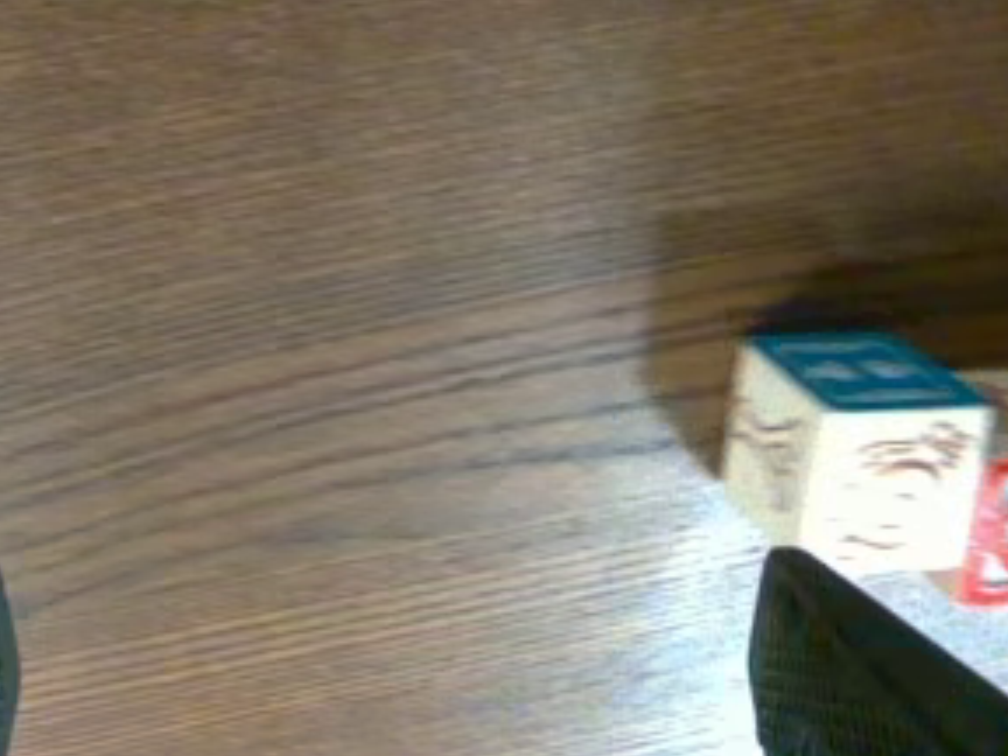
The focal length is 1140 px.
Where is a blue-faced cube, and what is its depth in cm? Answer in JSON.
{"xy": [859, 421], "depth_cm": 18.1}
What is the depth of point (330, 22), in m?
0.18
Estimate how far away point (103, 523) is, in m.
0.19
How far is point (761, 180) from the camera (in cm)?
19.8
